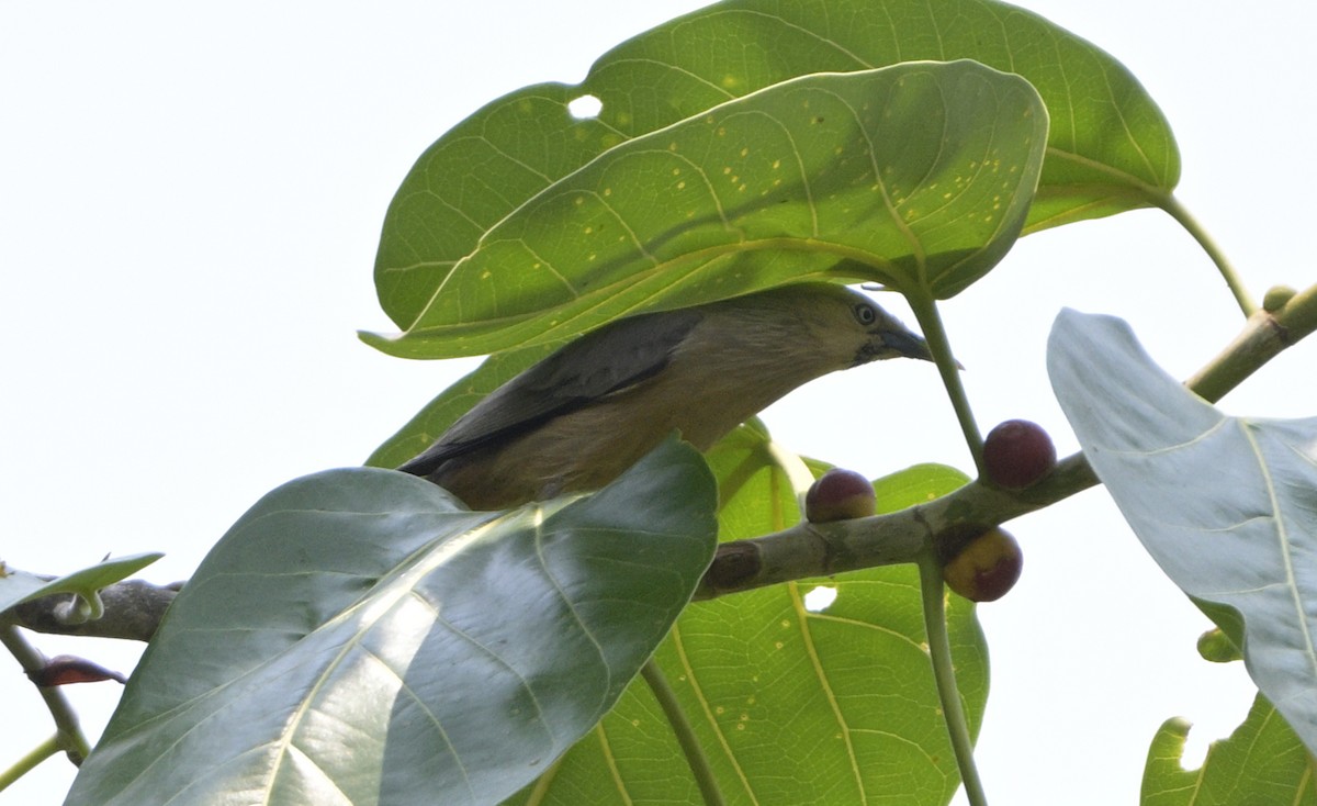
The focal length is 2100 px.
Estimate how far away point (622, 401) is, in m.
0.543
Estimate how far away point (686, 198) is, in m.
0.367
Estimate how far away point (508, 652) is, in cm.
32.8
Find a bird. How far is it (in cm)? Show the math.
Pixel: (654, 389)
Edges: (406, 471), (880, 310)
Apparent size = √((880 − 406)² + (471 − 310)²) = 501 px
Physical size ≈ 13.0 cm
Distance = focal length × physical size / apparent size = 2100 × 13.0 / 501 = 54.5 cm
